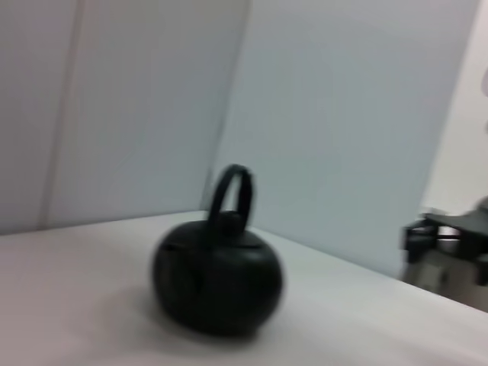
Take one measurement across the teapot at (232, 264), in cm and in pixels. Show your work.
Real size ≈ 12.1 cm
Opposite edges: (185, 222), (277, 305)
Apparent size = sqrt((277 - 185)^2 + (305 - 222)^2) = 124 px
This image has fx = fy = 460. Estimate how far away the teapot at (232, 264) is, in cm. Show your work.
Depth = focal length * real size / apparent size = 460 * 12.1 / 124 = 44.9 cm
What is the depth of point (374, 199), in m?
0.83
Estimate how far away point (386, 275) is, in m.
0.83
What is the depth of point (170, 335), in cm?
42.0
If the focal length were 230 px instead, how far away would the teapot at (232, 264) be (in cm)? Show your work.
Depth = focal length * real size / apparent size = 230 * 12.1 / 124 = 22.4 cm
